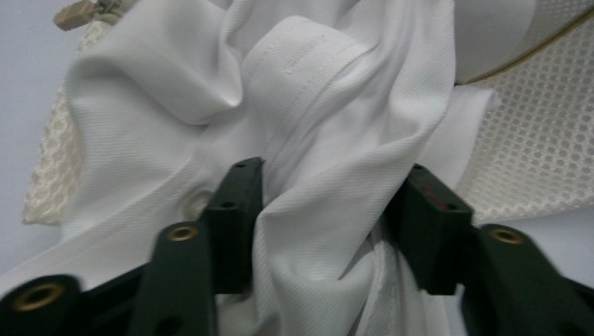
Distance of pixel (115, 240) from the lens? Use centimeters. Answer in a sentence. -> In this image, the depth of pixel (115, 240) is roughly 9.2 cm.
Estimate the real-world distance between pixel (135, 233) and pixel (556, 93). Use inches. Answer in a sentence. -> The distance separating pixel (135, 233) and pixel (556, 93) is roughly 7.5 in.
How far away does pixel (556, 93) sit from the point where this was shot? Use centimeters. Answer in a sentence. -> The distance from the camera to pixel (556, 93) is 14.5 cm.
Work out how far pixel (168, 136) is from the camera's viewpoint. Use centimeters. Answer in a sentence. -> Seen from the camera, pixel (168, 136) lies at a depth of 9.9 cm.
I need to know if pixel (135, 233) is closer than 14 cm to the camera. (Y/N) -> Y
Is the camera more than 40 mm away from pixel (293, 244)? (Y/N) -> Y
